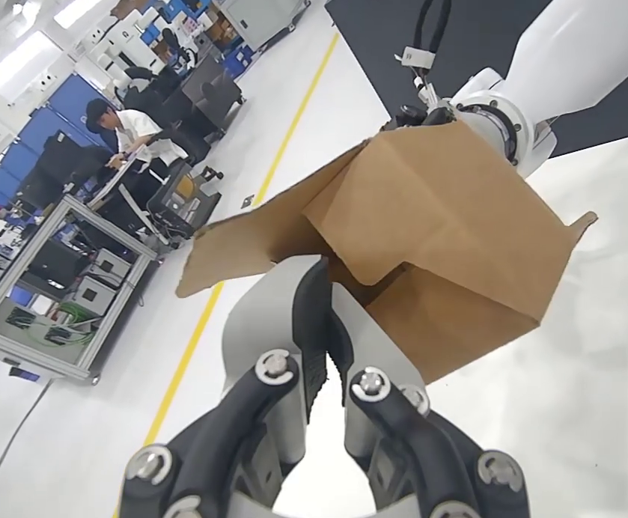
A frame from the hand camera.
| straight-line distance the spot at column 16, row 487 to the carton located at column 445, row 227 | 3909 millimetres |
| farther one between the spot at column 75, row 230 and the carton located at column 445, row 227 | the spot at column 75, row 230 |
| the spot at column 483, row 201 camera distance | 122 millimetres |
